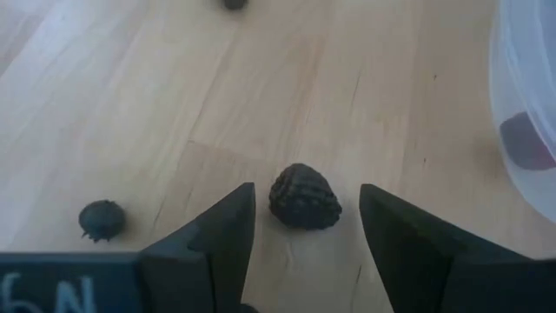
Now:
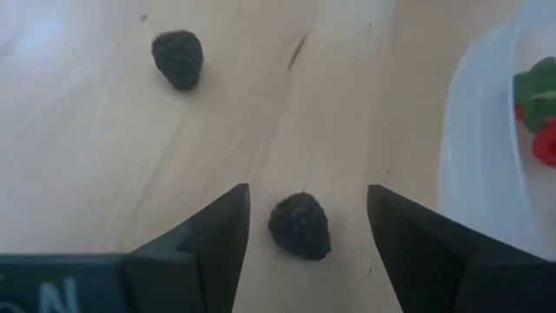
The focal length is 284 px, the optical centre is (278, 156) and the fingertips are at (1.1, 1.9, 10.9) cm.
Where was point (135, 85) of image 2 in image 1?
[187, 8]
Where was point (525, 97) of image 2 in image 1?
out of view
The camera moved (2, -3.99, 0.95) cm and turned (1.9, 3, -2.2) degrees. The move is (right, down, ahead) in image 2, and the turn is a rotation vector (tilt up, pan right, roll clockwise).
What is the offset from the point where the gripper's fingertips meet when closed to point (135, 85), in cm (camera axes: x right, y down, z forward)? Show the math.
Match in image 1: (187, 8)
Lens distortion: small
Corrected for the turn = (187, 8) rotated by (-1.9, -3, 2.2) degrees = (178, 14)
Shift in y = 14 − 85 = -71 px
Pixels from centre = 14 − 156 = -142 px
Depth = (focal length × move down − pixels from centre × move ahead) ÷ shift = (284 × (-3.99) − (-142) × 0.95) ÷ (-71) = (-1133.16 − (-134.9)) ÷ (-71) = -998.26 ÷ (-71) = 14.1 cm
Right of the camera = (x − centre x) × depth ÷ focal length = (135 − 278) × 14.1 ÷ 284 = -7.1 cm
Down from the camera = (y − centre y) × depth ÷ focal length = (85 − 156) × 14.1 ÷ 284 = -3.5 cm
From the fingertips = (right, down, depth) − fingertips = (-7.1, -3.5, 14.1) − (1.1, 1.9, 10.9) = (-8.2, -5.4, 3.2) cm
Would closing now pinch that exact spot? no
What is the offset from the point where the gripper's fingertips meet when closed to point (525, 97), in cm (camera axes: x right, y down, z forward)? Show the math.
Match in image 1: out of view, so can't triangulate
Estimated depth ≈ 14.4 cm
Right of the camera ≈ 12.7 cm
Down from the camera ≈ -3.0 cm
From the fingertips = (right, down, depth) − fingertips = (12.7, -3.0, 14.4) − (1.1, 1.9, 10.9) = (11.6, -4.9, 3.5) cm
Would closing now pinch that exact spot? no
